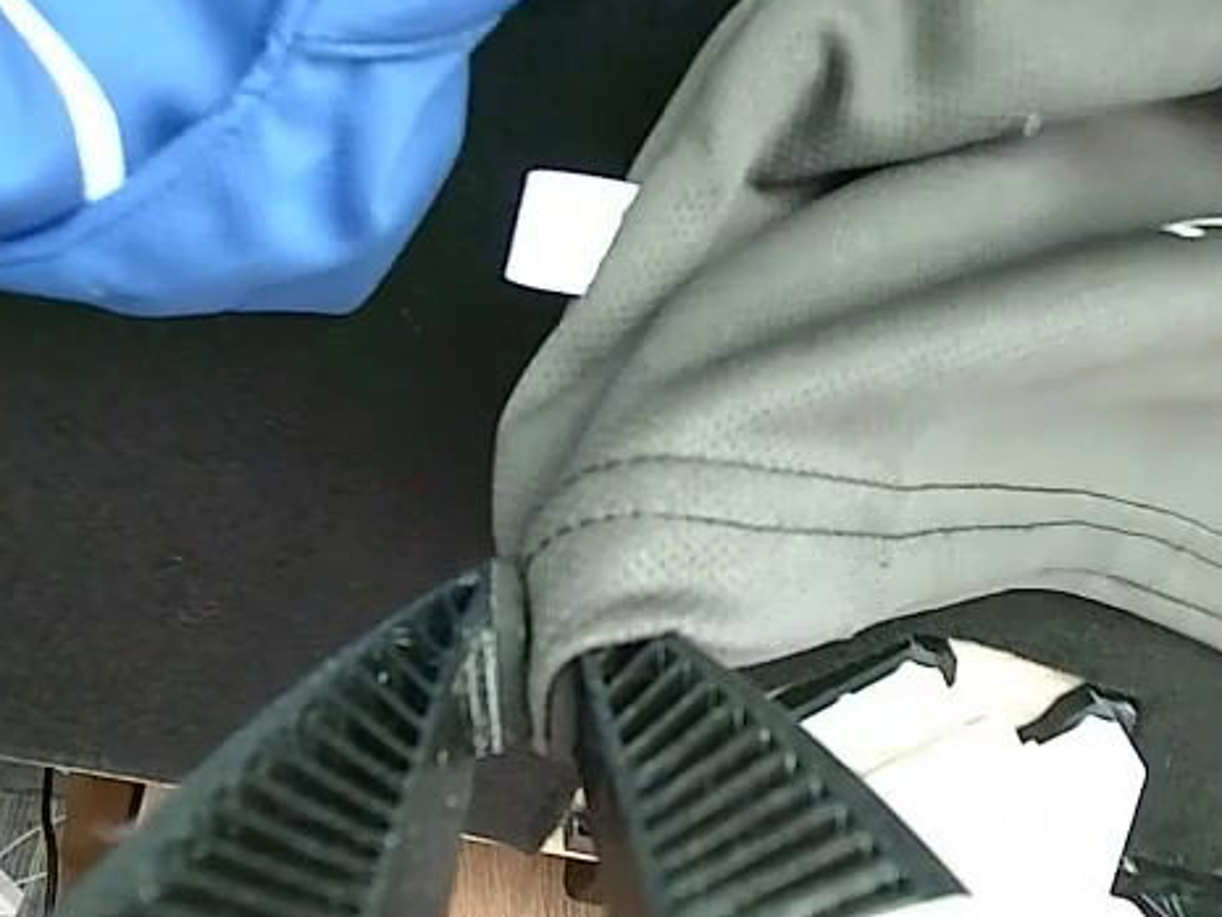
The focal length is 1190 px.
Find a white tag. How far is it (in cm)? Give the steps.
Position in the image: (568, 222)
Edges: (556, 290), (583, 175)
Apparent size = sqrt((583 - 556)**2 + (290 - 175)**2) = 118 px
Real size ~ 2.0 cm
Distance = focal length * real size / apparent size = 1190 * 2.0 / 118 = 20.2 cm
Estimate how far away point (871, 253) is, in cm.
17.2
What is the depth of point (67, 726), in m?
0.250
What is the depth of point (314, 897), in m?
0.085
